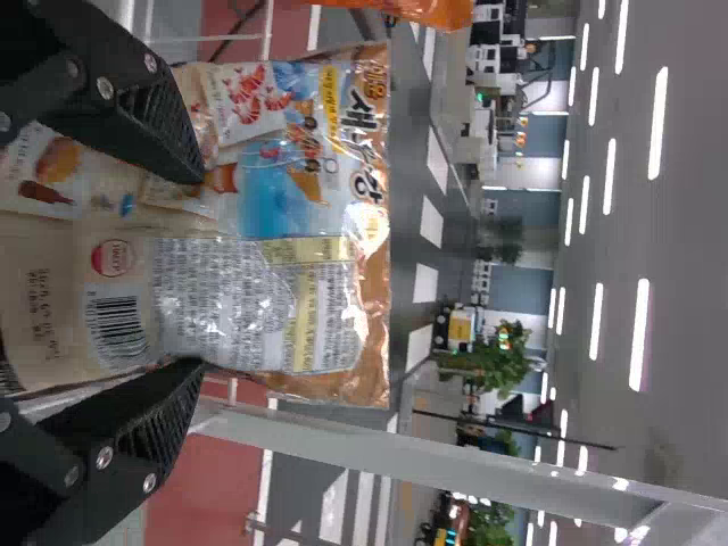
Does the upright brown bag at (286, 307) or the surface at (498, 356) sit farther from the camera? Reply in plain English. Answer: The surface at (498, 356) is the more distant one.
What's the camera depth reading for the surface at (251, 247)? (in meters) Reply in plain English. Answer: 0.18 m.
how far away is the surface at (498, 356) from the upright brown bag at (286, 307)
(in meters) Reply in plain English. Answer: Looks like 6.93 m.
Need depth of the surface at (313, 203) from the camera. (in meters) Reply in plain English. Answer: About 0.19 m from the camera.
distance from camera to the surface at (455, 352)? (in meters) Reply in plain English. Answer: Approximately 6.78 m.
